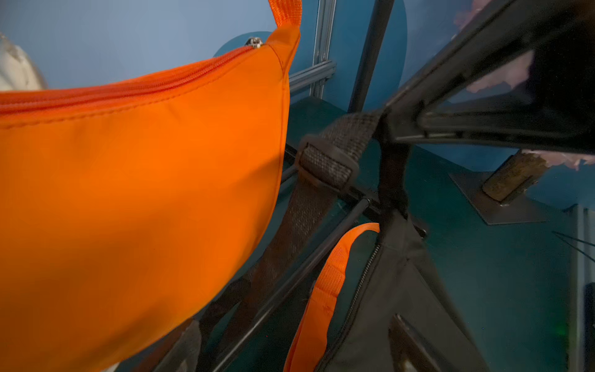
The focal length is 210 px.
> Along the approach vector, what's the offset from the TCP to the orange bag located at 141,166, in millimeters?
40 millimeters
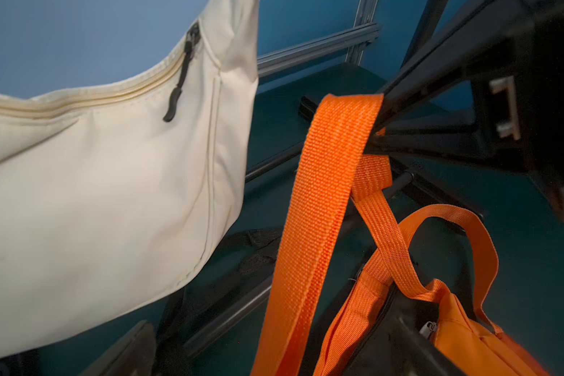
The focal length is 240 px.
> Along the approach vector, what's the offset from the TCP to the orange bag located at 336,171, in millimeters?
31 millimeters
